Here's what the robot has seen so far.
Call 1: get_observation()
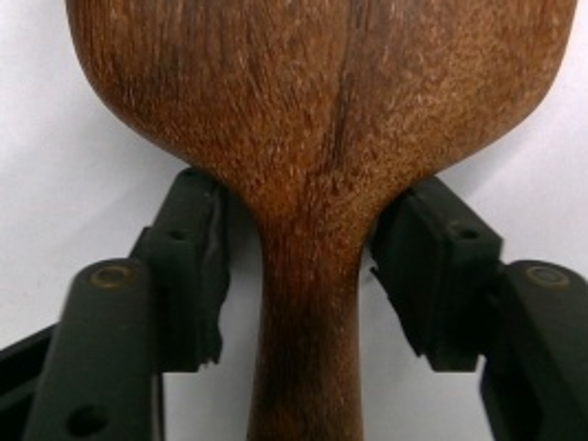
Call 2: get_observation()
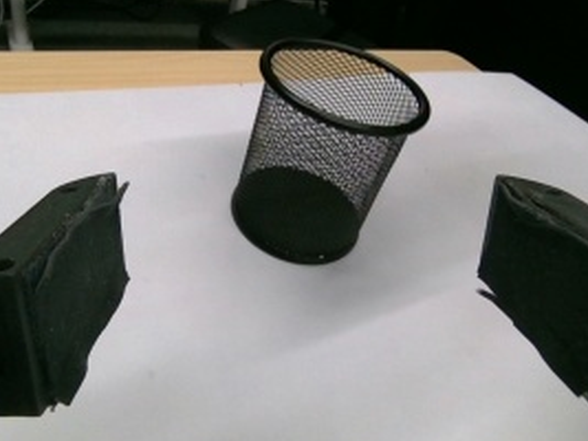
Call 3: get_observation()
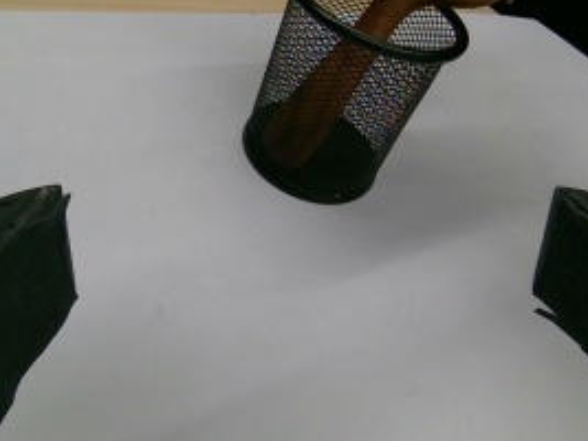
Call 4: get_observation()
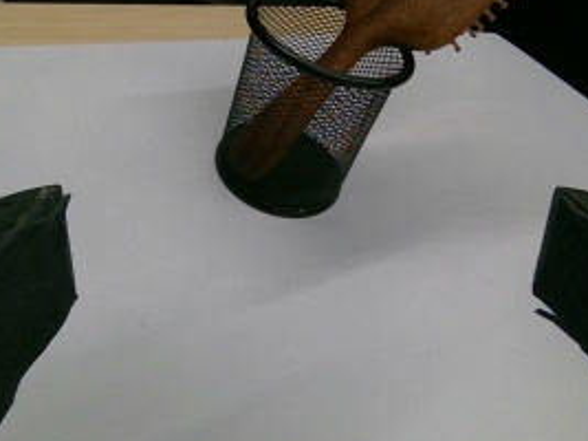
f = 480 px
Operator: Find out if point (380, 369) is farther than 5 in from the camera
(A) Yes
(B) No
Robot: (A) Yes
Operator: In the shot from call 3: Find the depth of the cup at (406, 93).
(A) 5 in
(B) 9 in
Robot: (B) 9 in
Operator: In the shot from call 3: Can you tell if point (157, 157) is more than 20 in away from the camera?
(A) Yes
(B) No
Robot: (B) No
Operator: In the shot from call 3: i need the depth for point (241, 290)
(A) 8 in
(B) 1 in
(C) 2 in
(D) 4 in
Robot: (A) 8 in
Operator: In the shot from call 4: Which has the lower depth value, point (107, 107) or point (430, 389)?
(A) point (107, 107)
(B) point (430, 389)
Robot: (B) point (430, 389)
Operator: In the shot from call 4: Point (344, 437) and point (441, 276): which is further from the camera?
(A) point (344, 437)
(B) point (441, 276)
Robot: (B) point (441, 276)
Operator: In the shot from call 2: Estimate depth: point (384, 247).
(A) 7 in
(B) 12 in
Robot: (B) 12 in
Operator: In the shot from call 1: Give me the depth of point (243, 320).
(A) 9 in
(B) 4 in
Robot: (B) 4 in
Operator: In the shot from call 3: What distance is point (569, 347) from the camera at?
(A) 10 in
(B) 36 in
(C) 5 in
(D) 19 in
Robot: (A) 10 in
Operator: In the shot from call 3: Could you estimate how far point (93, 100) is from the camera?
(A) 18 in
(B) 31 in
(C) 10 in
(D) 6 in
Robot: (C) 10 in
